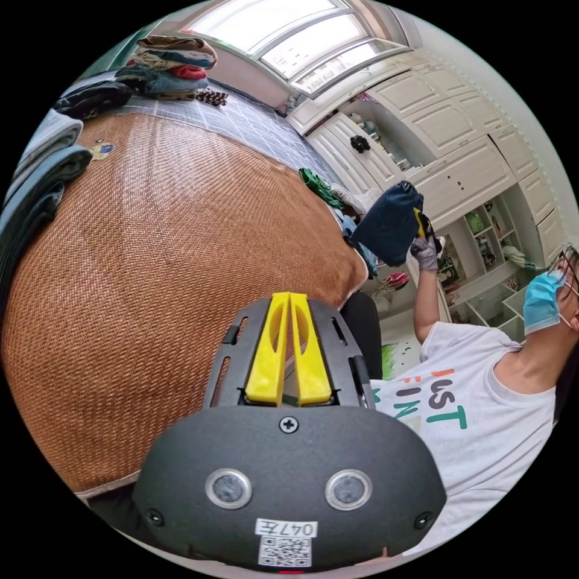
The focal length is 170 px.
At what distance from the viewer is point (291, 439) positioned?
4.2 cm

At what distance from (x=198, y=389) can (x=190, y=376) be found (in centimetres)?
2.1

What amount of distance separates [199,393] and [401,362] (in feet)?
7.13

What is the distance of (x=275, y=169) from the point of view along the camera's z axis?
2.385 feet

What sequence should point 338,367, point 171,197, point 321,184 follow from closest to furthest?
1. point 338,367
2. point 171,197
3. point 321,184

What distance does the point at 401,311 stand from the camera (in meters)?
2.44

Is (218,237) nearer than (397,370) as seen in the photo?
Yes

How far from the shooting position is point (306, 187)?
0.93 m

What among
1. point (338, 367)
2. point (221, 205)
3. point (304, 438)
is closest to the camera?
point (304, 438)

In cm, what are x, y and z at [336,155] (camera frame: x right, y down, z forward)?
(57.3, -178.1, 170.7)

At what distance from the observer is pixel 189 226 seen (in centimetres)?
26.6

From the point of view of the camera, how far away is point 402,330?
2158mm

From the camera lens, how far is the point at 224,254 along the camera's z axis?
303 millimetres

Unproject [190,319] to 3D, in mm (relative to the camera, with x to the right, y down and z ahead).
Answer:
(-143, 36, 212)

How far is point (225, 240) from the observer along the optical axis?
32.2 centimetres

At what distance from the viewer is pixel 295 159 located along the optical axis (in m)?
1.16

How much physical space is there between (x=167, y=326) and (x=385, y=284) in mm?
2089

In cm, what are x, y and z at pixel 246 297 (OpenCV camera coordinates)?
(-8.3, 0.5, 30.3)

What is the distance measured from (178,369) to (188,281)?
129 mm

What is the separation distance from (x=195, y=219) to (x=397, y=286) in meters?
1.98

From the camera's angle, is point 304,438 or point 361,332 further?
point 361,332

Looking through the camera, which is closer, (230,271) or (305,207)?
(230,271)

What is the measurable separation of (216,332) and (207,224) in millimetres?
215
